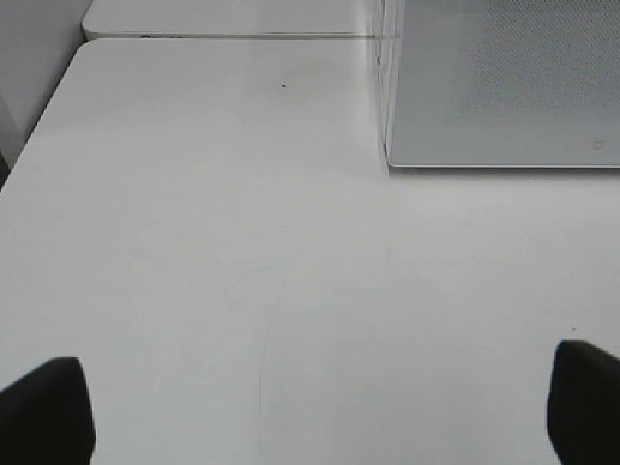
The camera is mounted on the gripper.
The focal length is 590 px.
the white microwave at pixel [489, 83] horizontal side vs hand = right
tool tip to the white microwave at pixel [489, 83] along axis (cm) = 38.1
